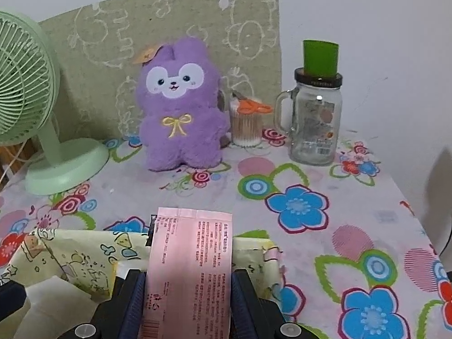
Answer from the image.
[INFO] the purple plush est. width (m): 0.138
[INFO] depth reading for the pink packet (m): 0.115
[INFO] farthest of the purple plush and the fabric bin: purple plush
